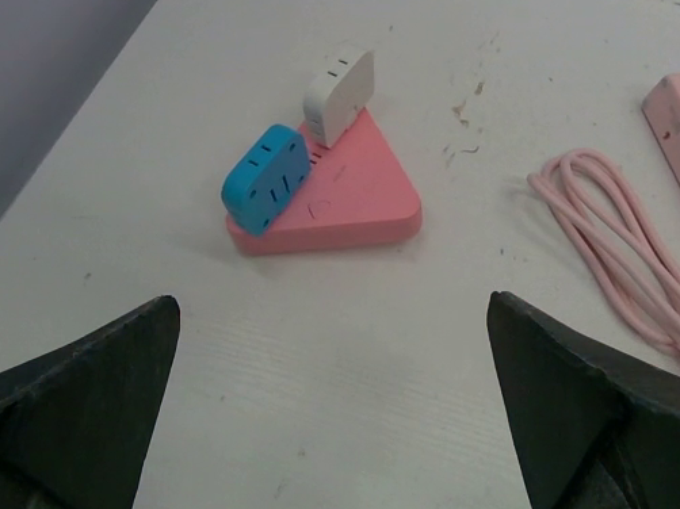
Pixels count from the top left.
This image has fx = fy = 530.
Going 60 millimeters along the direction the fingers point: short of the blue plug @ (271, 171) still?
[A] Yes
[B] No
[A]
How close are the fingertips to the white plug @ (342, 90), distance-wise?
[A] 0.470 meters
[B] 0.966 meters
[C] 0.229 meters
[C]
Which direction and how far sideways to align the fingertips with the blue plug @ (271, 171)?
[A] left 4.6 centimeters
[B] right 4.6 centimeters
[A]
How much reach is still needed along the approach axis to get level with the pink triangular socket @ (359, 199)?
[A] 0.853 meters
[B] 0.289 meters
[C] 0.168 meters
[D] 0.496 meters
[C]
